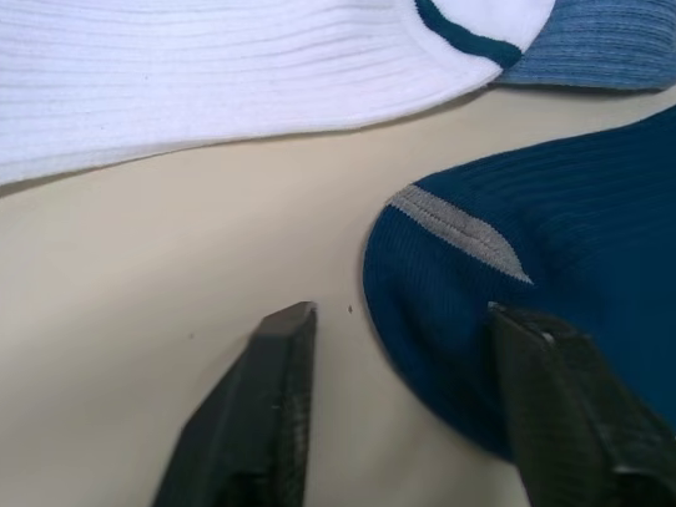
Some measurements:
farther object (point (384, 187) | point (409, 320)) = Point (384, 187).
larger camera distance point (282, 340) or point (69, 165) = Point (69, 165).
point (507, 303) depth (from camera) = 98 mm.
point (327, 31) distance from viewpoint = 129 mm.
